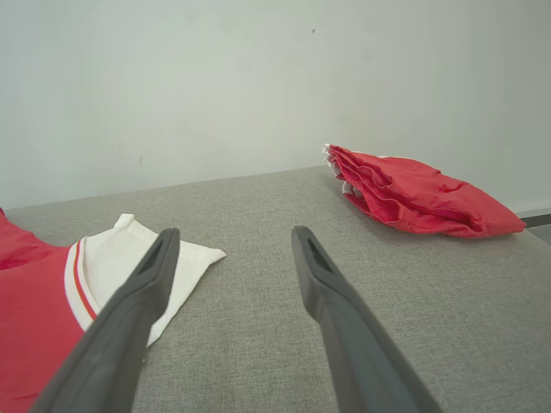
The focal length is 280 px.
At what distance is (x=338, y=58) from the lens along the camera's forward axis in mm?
548

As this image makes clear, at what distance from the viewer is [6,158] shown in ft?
1.699

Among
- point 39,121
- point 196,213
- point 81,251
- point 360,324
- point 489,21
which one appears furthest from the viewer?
point 489,21

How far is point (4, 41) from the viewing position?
0.429 metres

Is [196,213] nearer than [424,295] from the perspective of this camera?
No

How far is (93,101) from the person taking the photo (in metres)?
0.503

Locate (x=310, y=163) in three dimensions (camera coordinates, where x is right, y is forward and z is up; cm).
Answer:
(7.6, 64.3, 9.6)

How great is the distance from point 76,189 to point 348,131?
60.8 cm

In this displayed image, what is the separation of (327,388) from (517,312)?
0.158m

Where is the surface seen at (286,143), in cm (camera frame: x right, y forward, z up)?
(2.2, 61.2, 13.5)

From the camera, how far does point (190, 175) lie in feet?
1.997

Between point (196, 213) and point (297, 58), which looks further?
point (297, 58)

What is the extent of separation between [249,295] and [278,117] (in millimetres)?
437

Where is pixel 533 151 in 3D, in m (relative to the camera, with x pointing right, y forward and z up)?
(0.617, 0.718, 0.133)

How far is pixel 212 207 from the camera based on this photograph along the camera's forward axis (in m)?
0.351

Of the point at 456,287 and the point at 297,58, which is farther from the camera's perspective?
the point at 297,58

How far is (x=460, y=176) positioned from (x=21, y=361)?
0.842 m

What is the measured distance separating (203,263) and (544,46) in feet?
2.624

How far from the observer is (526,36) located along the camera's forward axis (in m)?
0.581

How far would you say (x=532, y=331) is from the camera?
0.206 m

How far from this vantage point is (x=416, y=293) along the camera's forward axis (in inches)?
9.11

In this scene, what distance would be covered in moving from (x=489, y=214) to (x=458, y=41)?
0.457m

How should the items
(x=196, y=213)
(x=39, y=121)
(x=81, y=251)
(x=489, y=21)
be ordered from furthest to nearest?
(x=489, y=21), (x=39, y=121), (x=196, y=213), (x=81, y=251)
